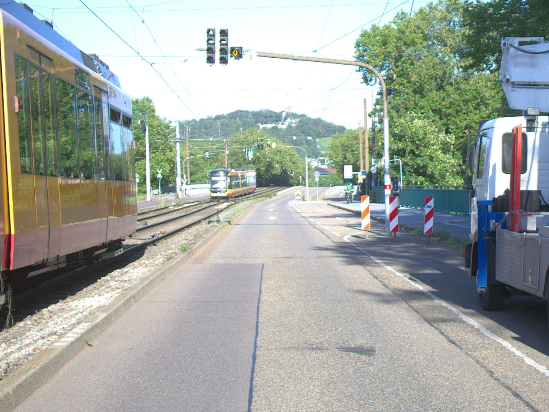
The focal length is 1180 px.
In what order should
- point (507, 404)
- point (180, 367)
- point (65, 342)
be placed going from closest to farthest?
point (507, 404) < point (180, 367) < point (65, 342)

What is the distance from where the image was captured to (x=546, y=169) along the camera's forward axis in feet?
47.0

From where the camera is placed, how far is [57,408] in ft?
26.6

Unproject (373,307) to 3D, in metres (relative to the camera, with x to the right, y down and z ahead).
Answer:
(1.25, 1.28, 14.90)

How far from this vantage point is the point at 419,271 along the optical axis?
20923mm

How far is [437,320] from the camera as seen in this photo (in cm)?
1360

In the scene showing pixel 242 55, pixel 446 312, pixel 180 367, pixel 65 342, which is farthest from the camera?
pixel 242 55

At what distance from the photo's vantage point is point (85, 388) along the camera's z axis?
29.1ft

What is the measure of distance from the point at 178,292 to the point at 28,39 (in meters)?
4.83

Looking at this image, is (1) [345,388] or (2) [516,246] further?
(2) [516,246]

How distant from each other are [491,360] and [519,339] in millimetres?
1525

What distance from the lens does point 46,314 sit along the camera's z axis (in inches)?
555

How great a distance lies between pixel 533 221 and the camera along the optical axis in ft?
42.2

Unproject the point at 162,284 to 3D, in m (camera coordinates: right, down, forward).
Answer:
(-1.68, 1.16, 17.63)

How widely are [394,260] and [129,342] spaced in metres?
13.4

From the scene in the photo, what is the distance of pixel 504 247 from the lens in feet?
45.2

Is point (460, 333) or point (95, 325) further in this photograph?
point (460, 333)

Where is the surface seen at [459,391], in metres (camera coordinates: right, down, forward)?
(1.39, 1.38, 8.84)

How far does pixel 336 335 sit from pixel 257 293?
15.3 feet

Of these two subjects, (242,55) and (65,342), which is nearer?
(65,342)

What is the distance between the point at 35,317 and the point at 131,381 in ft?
15.5

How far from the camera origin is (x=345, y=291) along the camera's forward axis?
56.1 feet

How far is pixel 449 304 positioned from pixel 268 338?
4.26 m
